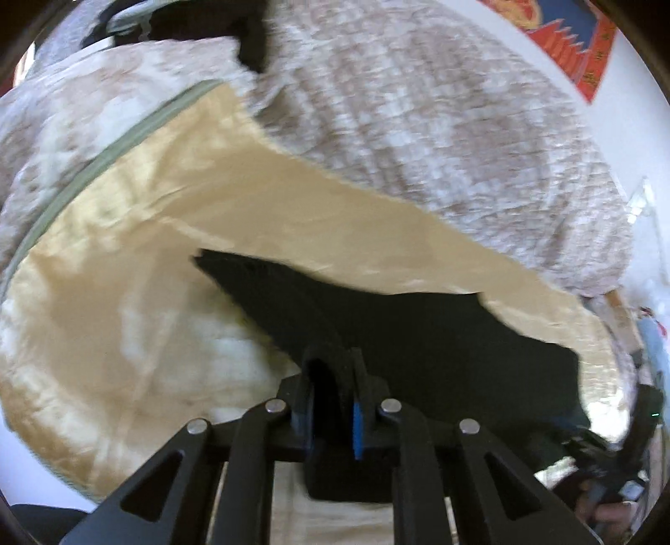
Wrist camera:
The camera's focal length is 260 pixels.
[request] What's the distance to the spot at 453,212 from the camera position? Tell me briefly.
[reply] About 543 mm.
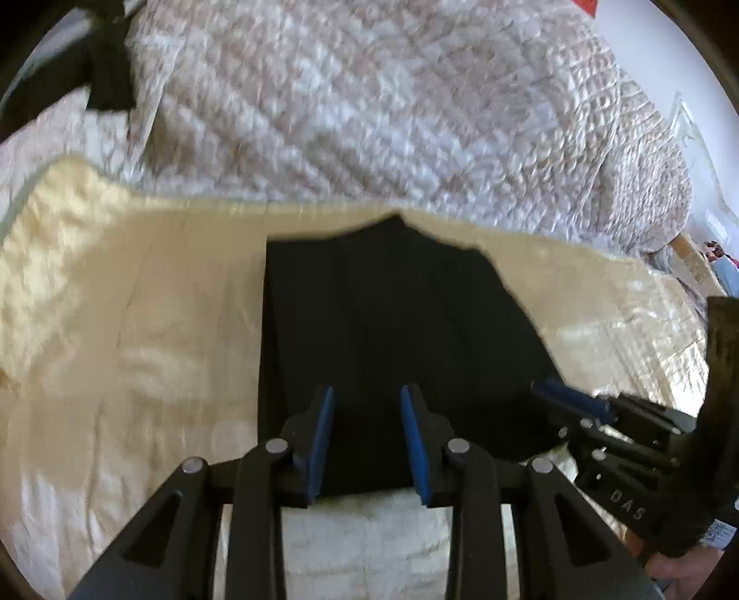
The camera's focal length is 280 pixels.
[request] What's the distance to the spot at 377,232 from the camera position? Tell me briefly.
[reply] About 231 mm.
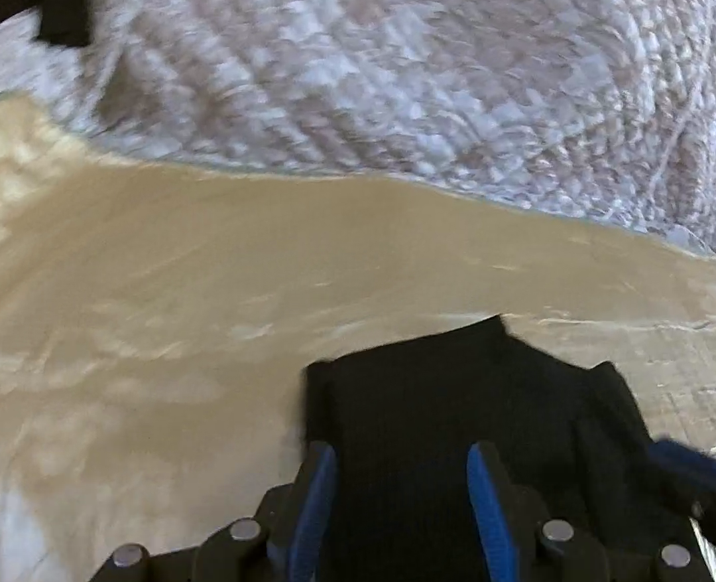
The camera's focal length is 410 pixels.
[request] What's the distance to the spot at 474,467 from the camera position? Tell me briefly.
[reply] About 99 mm.
